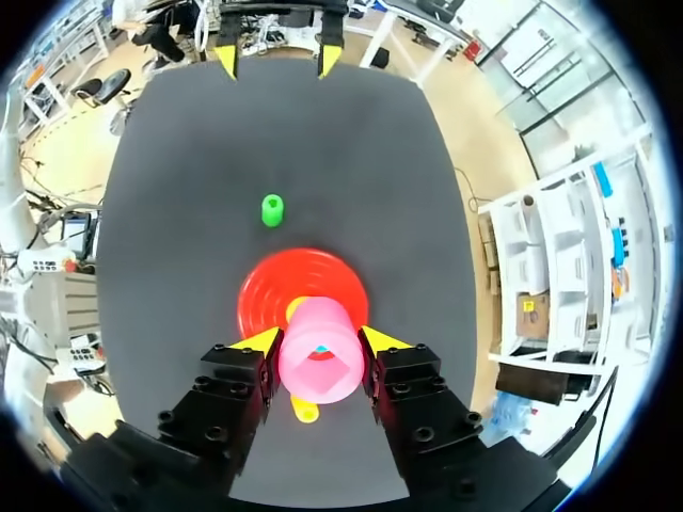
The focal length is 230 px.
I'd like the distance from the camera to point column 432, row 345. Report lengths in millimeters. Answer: ~327 millimeters
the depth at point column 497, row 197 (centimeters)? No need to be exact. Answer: ~146 centimeters
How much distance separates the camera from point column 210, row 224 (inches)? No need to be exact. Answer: ~11 inches
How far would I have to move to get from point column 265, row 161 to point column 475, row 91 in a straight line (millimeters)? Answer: ~3070 millimeters
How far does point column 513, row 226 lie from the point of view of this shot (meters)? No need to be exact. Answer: ~1.08 meters
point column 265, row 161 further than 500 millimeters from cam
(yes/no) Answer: No
